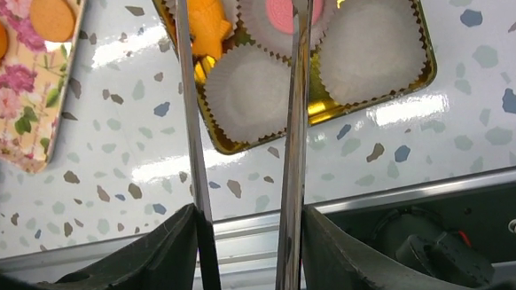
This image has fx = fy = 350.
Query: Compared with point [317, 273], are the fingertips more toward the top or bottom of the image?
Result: Top
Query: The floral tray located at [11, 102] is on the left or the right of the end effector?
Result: Left
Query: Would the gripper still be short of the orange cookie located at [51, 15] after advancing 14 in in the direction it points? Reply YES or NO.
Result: NO
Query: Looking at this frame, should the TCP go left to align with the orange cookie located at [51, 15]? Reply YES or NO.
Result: YES
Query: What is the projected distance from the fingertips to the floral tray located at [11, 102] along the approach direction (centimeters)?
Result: About 20.5 cm
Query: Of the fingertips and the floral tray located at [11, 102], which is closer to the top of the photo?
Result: The floral tray located at [11, 102]
